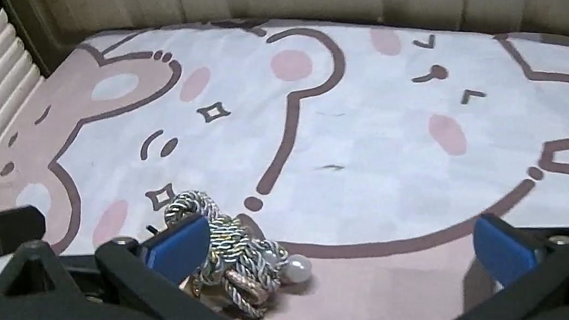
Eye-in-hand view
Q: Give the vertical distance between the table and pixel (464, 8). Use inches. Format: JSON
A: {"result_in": 0.8}
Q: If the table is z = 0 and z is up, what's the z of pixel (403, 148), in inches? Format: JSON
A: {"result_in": 0.0}
